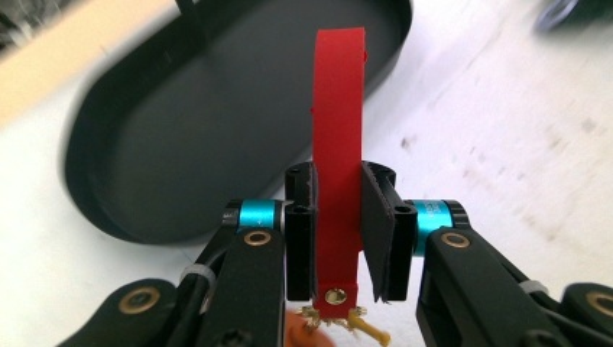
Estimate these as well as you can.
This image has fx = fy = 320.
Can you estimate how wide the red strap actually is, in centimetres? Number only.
1.3

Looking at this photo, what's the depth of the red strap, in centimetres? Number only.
8.9

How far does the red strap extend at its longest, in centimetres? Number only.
8.7

